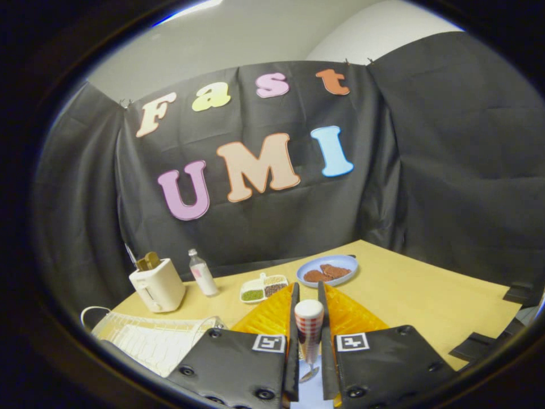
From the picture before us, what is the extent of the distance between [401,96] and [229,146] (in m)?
1.05

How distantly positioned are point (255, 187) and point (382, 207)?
0.70 metres

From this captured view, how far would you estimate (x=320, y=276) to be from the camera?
53.6 centimetres

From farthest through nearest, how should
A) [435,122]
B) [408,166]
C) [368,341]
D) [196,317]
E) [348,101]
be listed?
1. [348,101]
2. [408,166]
3. [435,122]
4. [196,317]
5. [368,341]

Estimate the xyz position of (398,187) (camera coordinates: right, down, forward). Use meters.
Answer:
(0.718, -0.126, 0.894)

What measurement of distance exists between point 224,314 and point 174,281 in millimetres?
258

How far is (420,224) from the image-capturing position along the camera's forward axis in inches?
32.00

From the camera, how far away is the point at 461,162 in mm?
475

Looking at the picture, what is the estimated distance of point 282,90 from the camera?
92.4cm

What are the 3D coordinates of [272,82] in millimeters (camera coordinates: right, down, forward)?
(-53, -873, 921)

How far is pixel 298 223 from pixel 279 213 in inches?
4.61

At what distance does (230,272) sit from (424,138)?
4.417ft

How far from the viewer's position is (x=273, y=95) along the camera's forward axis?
3.035ft

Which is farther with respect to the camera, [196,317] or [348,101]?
[348,101]

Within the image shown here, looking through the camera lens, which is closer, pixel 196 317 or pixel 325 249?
pixel 196 317

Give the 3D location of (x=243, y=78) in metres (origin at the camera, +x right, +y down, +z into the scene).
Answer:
(-0.238, -0.909, 0.910)

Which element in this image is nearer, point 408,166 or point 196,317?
point 196,317

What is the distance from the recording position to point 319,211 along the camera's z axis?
939 mm

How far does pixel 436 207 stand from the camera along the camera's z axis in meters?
0.68

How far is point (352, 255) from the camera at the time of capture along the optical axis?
63.3 cm

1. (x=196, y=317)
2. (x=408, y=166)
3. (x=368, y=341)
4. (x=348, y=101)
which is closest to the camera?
(x=368, y=341)

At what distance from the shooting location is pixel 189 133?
92.0 cm

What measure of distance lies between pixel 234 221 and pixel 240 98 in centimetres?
80.8
